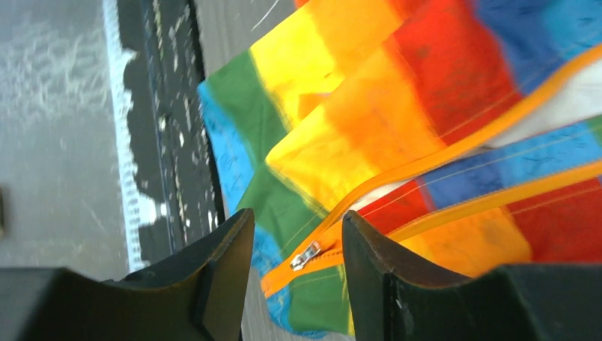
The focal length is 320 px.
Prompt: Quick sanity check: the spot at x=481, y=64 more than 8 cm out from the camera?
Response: Yep

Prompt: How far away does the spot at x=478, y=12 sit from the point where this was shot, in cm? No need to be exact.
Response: About 18 cm

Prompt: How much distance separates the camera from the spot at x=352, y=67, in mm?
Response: About 246 mm

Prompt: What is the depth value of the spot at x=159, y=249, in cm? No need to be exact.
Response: About 34 cm

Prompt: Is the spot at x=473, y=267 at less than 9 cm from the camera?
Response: Nope

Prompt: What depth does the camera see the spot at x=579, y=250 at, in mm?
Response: About 181 mm

